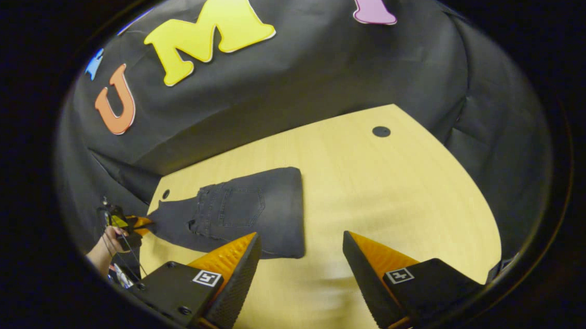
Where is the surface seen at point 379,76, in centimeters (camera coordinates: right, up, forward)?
(27.3, 32.4, 40.9)

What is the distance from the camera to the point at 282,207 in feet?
1.056

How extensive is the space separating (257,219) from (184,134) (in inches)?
16.98

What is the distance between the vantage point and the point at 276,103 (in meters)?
0.461

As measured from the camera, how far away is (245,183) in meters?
0.394

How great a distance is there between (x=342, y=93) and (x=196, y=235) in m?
0.622

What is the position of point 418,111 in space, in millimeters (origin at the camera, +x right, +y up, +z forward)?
(495, 244, 491)

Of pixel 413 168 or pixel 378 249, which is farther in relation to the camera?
pixel 413 168

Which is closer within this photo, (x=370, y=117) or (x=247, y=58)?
(x=247, y=58)

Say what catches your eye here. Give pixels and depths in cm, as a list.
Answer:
- table (392, 195): 28.9 cm
- jeans (247, 211): 33.5 cm

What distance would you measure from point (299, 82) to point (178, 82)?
36.8 cm

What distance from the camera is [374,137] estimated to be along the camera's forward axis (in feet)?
1.369

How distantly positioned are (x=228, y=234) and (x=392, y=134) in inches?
19.88

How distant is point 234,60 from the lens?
0.337 metres

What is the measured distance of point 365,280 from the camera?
77mm

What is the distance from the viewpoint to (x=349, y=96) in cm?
47.0

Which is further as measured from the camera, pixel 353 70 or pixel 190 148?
pixel 190 148

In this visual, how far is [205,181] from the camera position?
1.727ft
